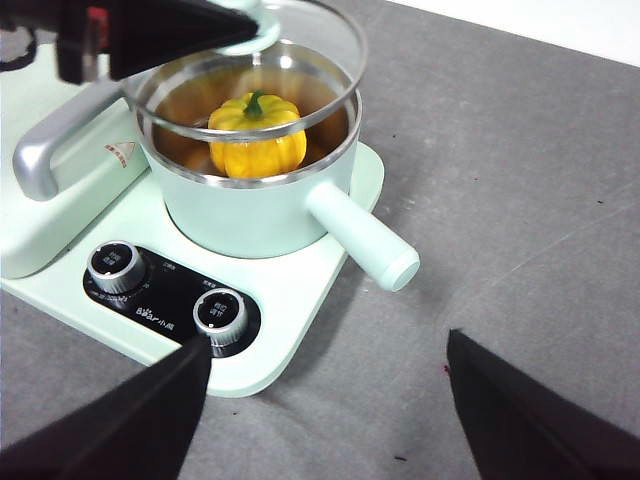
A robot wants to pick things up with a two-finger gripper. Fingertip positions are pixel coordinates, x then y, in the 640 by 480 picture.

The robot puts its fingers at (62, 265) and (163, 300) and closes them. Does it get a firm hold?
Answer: Yes

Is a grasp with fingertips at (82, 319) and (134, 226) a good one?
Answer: No

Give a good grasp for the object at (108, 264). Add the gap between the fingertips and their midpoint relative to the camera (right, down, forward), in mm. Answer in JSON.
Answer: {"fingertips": [[116, 236], [125, 310]], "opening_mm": 64, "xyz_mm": [-146, 23, 321]}

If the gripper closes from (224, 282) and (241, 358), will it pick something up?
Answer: No

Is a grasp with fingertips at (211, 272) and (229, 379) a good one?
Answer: No

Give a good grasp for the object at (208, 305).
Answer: [[180, 334], [264, 309]]

